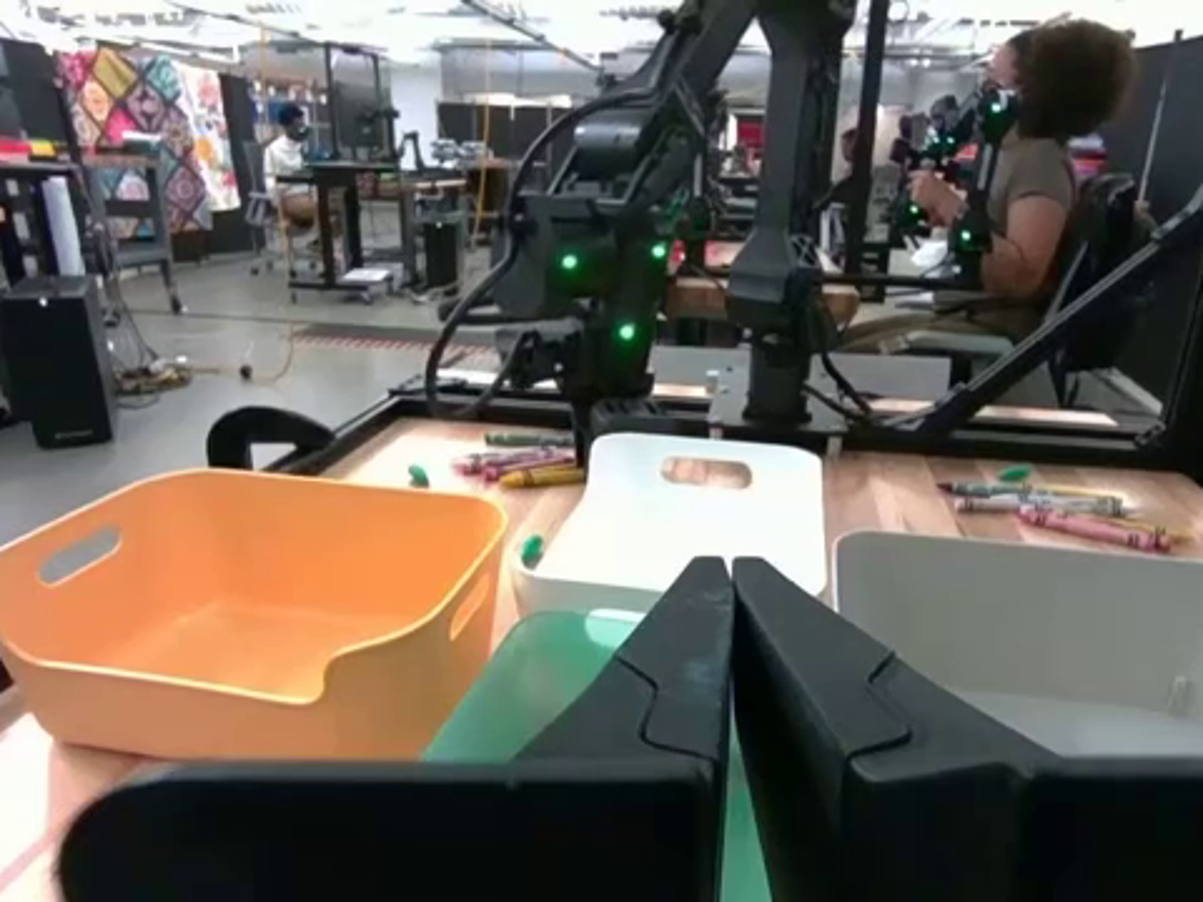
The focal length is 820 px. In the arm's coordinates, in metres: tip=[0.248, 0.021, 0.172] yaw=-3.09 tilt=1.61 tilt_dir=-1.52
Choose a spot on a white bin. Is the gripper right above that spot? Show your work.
White bin: pixel (1119, 652)
Going straight down, the gripper lands: below the picture
Error right in the picture ~ 0.218 m
Error up in the picture ~ 0.249 m
Picture right, in the arm's axes = (cos(yaw), sin(yaw)) = (cos(-3.09), sin(-3.09)) = (-0.999, -0.052)
Picture up, in the arm's axes = (-sin(yaw), cos(yaw)) = (0.052, -0.999)
Move = error right * picture right + error up * picture up = 0.218 * (-0.999, -0.052) + 0.249 * (0.052, -0.999) = (-0.205, -0.260) m
Target = tip + move = (0.248, 0.021) + (-0.205, -0.260) = (0.043, -0.239) m
Length of the move = sqrt((-0.205)**2 + (-0.260)**2) = 0.331 m
Lined up (within 0.02 m)? 0.331 >= 0.02, so no
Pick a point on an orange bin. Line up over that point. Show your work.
Orange bin: pixel (239, 615)
Going straight down, the gripper lands: below the picture
Error right in the picture ~ -0.239 m
Error up in the picture ~ 0.299 m
Picture right, in the arm's axes = (cos(yaw), sin(yaw)) = (cos(-3.09), sin(-3.09)) = (-0.999, -0.052)
Picture up, in the arm's axes = (-sin(yaw), cos(yaw)) = (0.052, -0.999)
Move = error right * picture right + error up * picture up = -0.239 * (-0.999, -0.052) + 0.299 * (0.052, -0.999) = (0.254, -0.286) m
Target = tip + move = (0.248, 0.021) + (0.254, -0.286) = (0.502, -0.265) m
Length of the move = sqrt(0.254**2 + (-0.286)**2) = 0.383 m
Lined up already (within 0.02 m)? 0.383 >= 0.02, so no
